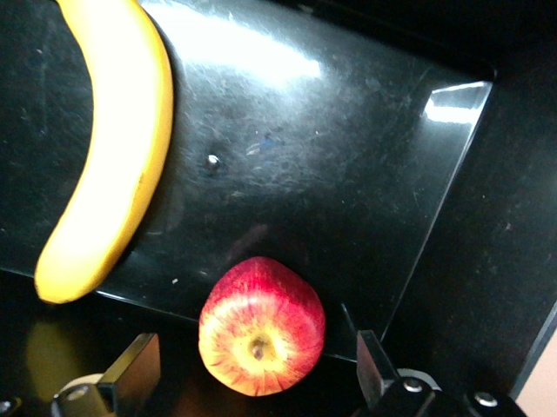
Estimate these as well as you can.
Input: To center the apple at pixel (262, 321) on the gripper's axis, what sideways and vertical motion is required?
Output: 1 mm to the right, 5 mm up
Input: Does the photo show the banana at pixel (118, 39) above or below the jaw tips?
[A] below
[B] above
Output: [B] above
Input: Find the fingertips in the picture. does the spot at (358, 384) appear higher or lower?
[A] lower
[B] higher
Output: [A] lower
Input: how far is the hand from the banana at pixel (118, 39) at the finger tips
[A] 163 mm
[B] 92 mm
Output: [A] 163 mm
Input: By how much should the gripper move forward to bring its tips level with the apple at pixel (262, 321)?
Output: 11 mm
